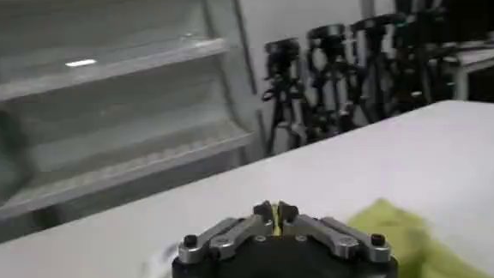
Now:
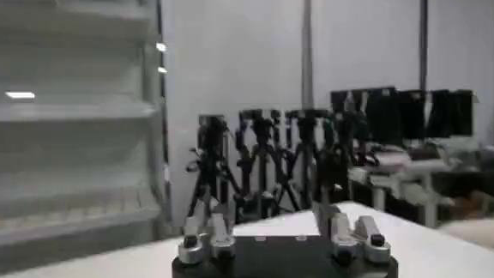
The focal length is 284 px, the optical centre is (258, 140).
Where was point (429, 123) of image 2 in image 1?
out of view
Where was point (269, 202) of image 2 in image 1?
[345, 118]
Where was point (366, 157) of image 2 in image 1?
[445, 58]
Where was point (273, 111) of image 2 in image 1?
[339, 26]
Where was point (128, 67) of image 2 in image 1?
[189, 7]
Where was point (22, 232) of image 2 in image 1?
[150, 166]
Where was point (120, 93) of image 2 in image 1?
[187, 35]
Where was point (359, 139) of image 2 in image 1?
[434, 41]
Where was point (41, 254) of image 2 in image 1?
[158, 185]
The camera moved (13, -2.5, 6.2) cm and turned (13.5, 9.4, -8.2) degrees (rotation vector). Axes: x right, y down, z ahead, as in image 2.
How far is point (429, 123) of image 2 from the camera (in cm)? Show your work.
In image 1: out of view, so can't triangulate
Depth by eye ~ 192.6 cm
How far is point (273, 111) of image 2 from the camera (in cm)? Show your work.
In image 1: (339, 26)
Lens distortion: small
Corrected for the turn = (339, 26) rotated by (-13.5, -9.4, 8.2) degrees = (297, 109)
Shift in x = 297 - 273 = 24 px
Pixels from centre = 297 - 258 = 39 px
Depth = (focal length * move right - pixels from centre * move ahead) / shift = (284 * 13 - 39 * 6.2) / 24 = (3692 - 241.8) / 24 = 3450.2 / 24 = 143.8 cm
